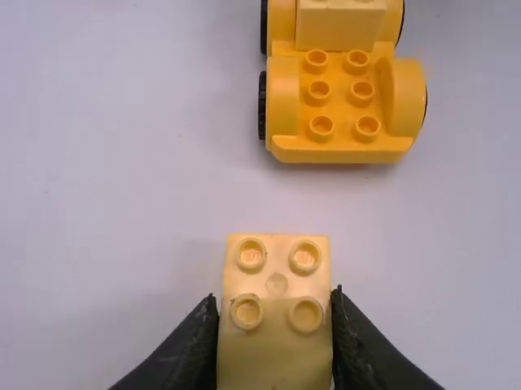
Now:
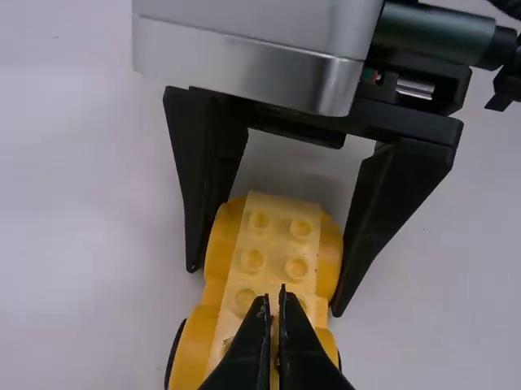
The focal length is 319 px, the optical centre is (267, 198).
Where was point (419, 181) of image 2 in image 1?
moved
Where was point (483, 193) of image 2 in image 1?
out of view
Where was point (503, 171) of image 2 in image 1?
out of view
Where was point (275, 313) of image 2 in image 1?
moved
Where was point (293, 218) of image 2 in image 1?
out of view
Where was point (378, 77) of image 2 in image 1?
out of view
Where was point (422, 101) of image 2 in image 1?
out of view
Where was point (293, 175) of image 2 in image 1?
out of view
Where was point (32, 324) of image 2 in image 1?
[62, 111]
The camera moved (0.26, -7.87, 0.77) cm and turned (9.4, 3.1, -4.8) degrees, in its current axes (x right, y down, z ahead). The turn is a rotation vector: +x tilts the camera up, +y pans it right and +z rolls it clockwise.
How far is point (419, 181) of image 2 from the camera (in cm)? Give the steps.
In image 1: it moved, so can't triangulate
Depth by eye ≈ 11.0 cm
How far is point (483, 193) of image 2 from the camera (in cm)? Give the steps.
In image 1: out of view, so can't triangulate
Depth by eye ≈ 19.9 cm
